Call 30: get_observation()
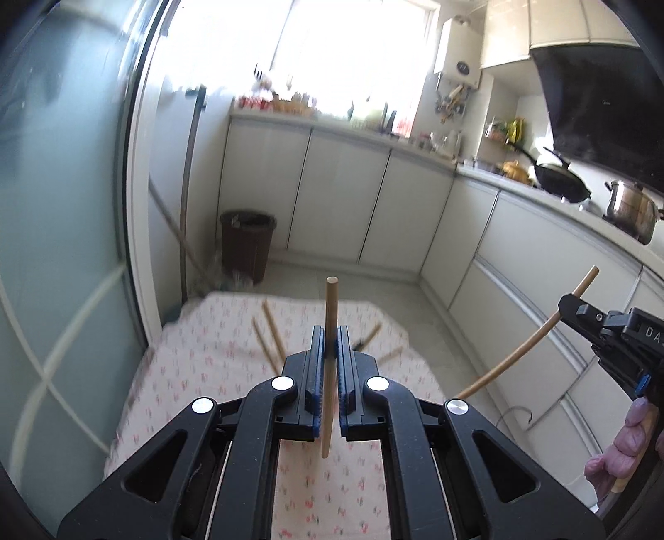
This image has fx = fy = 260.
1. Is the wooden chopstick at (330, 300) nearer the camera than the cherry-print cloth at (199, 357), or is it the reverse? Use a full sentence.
Depth-wise, of the wooden chopstick at (330, 300) and the cherry-print cloth at (199, 357), the nearer is the wooden chopstick.
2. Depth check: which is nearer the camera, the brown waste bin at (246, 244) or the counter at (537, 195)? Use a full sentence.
Of the brown waste bin at (246, 244) and the counter at (537, 195), the shallower in depth is the counter.
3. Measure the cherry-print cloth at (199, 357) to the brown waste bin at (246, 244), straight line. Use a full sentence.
The vector from the cherry-print cloth at (199, 357) to the brown waste bin at (246, 244) has a length of 65.3 cm.
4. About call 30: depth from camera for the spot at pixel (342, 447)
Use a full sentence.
Relative to the camera, the spot at pixel (342, 447) sits at a depth of 34.8 cm.
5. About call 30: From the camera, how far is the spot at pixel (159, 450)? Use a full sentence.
As far as I can tell, the spot at pixel (159, 450) is 4.1 cm from the camera.
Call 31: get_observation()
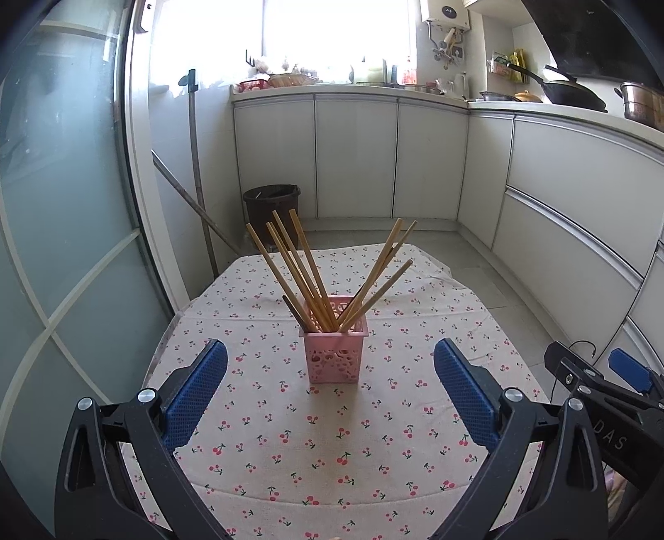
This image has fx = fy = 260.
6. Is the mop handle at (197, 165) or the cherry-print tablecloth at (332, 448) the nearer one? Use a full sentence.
Between the cherry-print tablecloth at (332, 448) and the mop handle at (197, 165), the nearer to the camera turns out to be the cherry-print tablecloth.
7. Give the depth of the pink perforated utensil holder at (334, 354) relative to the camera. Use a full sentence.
The estimated depth of the pink perforated utensil holder at (334, 354) from the camera is 29.8 cm.
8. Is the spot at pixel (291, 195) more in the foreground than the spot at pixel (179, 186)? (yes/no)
no
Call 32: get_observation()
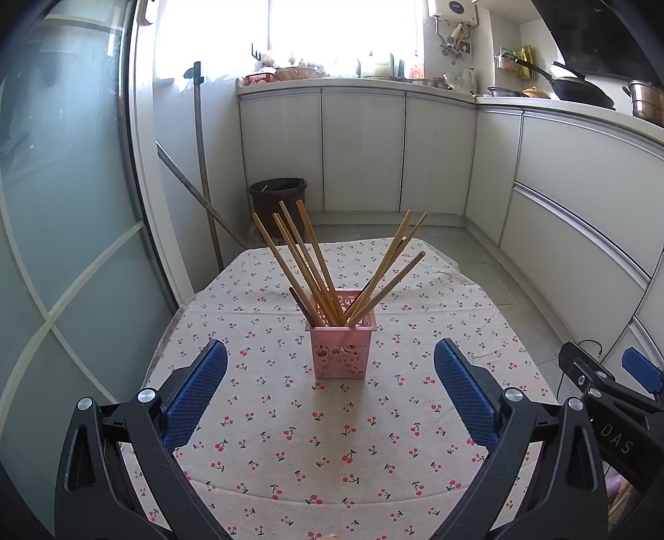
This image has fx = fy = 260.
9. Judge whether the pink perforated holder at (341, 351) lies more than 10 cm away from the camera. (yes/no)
yes
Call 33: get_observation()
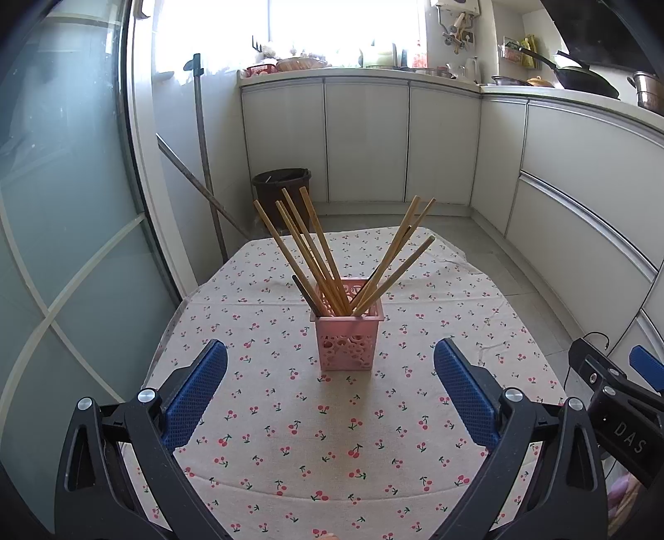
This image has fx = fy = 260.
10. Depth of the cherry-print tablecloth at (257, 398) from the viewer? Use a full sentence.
The cherry-print tablecloth at (257, 398) appears at a camera distance of 28.5 cm.
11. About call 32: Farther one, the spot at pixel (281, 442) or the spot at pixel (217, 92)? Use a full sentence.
Between the spot at pixel (217, 92) and the spot at pixel (281, 442), the one that lies farther from the camera is the spot at pixel (217, 92).
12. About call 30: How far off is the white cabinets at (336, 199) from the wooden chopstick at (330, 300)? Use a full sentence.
Measured point to point, the wooden chopstick at (330, 300) and the white cabinets at (336, 199) are 118.1 cm apart.
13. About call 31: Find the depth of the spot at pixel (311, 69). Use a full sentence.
From the lens, the spot at pixel (311, 69) is about 135.3 cm away.
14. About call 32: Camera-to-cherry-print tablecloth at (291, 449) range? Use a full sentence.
Relative to the camera, the cherry-print tablecloth at (291, 449) sits at a depth of 23.9 cm.
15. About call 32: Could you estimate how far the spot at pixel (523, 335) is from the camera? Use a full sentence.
Seen from the camera, the spot at pixel (523, 335) lies at a depth of 67.2 cm.
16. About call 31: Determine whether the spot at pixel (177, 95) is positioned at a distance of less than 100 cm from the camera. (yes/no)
yes
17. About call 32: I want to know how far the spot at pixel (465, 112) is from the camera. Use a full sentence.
The distance from the camera to the spot at pixel (465, 112) is 99.5 cm.
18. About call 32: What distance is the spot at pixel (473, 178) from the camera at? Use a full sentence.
In camera coordinates, the spot at pixel (473, 178) has a depth of 116.7 cm.
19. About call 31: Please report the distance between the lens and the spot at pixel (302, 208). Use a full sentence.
The z-distance from the camera to the spot at pixel (302, 208) is 130.5 cm.
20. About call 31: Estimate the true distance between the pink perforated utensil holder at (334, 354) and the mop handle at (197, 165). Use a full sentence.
The pink perforated utensil holder at (334, 354) and the mop handle at (197, 165) sit about 62.3 cm from each other.
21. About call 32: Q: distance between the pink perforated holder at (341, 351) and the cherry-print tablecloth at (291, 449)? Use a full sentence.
The 3D distance between the pink perforated holder at (341, 351) and the cherry-print tablecloth at (291, 449) comes to 13.4 cm.
